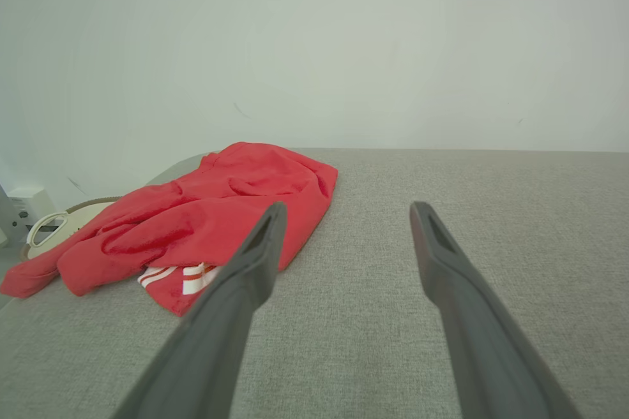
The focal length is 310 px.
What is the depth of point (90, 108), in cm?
63.6
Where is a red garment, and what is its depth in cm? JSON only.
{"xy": [175, 226], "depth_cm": 24.2}
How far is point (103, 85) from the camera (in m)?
0.614
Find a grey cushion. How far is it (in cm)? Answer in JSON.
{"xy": [603, 235], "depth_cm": 26.2}
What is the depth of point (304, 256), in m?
0.252
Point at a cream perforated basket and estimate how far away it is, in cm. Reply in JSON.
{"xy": [78, 215], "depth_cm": 68.1}
